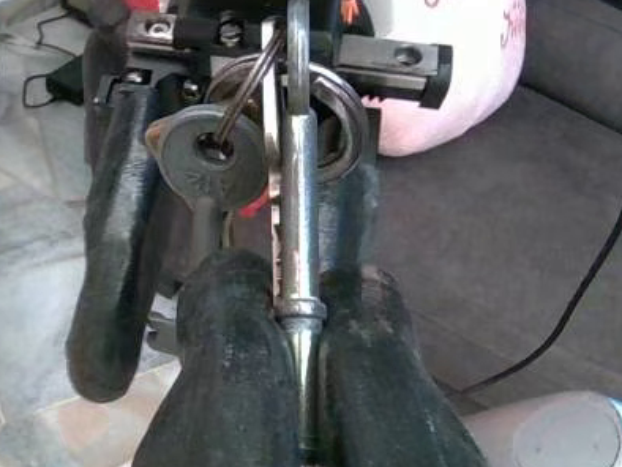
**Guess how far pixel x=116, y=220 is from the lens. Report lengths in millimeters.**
131 mm

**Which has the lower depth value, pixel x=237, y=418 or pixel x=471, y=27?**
pixel x=237, y=418

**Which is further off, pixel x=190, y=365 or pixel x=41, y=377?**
pixel x=41, y=377

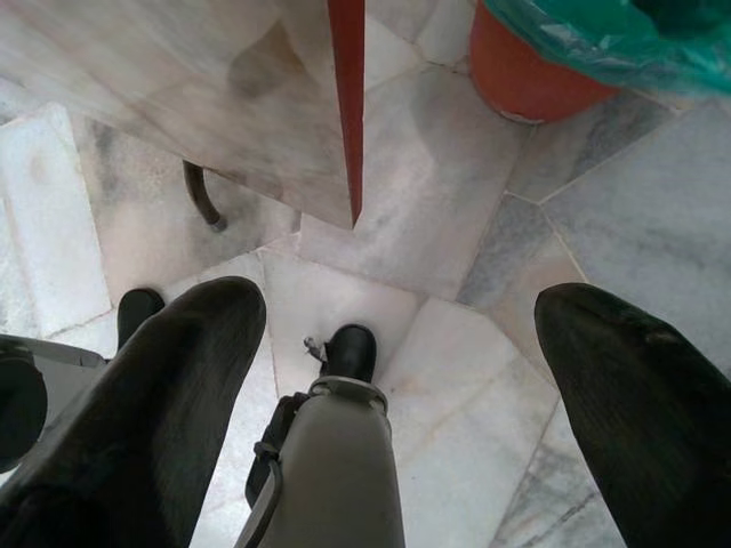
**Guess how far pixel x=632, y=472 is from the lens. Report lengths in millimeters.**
70 mm

